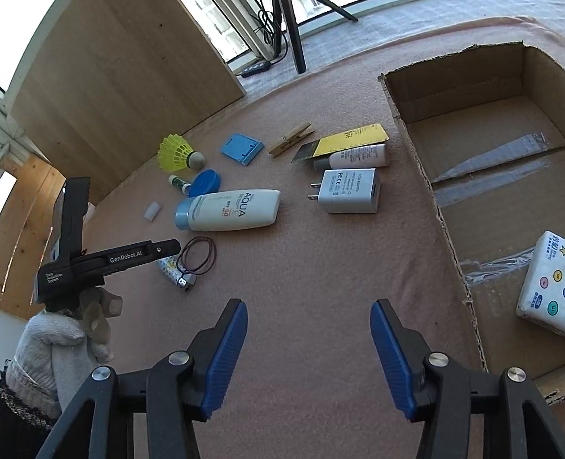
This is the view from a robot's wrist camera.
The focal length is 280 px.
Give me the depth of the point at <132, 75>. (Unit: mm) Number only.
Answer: 412
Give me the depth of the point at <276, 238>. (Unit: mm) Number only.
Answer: 264
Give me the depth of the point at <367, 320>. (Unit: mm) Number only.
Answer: 186
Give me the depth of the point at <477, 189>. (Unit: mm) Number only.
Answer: 176
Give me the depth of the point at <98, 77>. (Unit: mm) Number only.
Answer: 402
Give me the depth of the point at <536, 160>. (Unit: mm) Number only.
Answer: 152
